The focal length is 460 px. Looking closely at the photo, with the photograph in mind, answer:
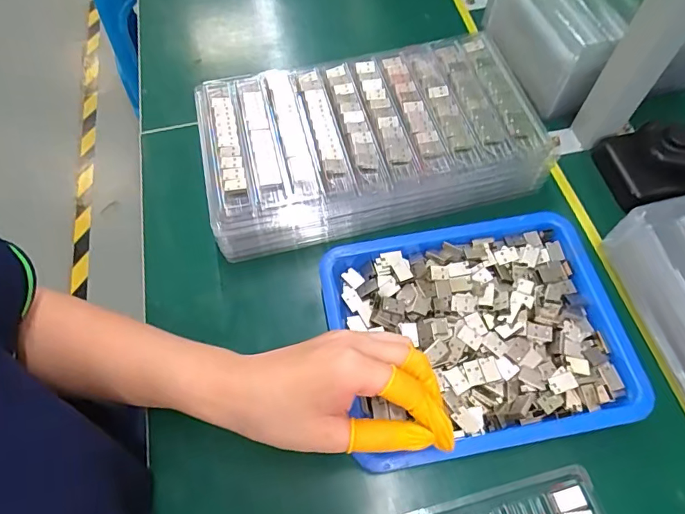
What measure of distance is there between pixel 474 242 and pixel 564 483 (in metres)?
0.186

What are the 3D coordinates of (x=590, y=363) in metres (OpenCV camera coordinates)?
(0.183, 0.078, 0.338)

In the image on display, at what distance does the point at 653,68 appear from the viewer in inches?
14.54

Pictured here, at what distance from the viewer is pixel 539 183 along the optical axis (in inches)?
16.36

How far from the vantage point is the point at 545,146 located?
39.5cm

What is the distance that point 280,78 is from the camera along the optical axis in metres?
0.439

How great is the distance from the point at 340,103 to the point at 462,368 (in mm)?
253

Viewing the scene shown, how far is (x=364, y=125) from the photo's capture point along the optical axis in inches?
15.93

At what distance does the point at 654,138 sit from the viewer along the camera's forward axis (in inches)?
15.85

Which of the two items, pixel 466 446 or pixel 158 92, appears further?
pixel 158 92

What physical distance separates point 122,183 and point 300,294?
68.65 inches

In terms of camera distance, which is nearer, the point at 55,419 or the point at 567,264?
the point at 55,419

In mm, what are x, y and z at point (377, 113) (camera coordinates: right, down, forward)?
(31, -129, 414)

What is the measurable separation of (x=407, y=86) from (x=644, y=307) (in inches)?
10.80

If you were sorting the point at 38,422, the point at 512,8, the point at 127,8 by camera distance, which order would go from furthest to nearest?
the point at 127,8, the point at 512,8, the point at 38,422

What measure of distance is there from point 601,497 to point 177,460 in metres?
0.306

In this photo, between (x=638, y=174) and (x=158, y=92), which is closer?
(x=638, y=174)

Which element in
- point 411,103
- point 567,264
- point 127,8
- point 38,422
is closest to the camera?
point 38,422

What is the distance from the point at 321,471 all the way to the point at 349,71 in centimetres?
35.4

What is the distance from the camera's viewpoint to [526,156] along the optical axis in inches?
15.44

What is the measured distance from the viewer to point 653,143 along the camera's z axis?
402mm

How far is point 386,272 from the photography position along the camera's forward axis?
380mm

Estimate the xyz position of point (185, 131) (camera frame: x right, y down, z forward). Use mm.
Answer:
(-167, -134, 488)
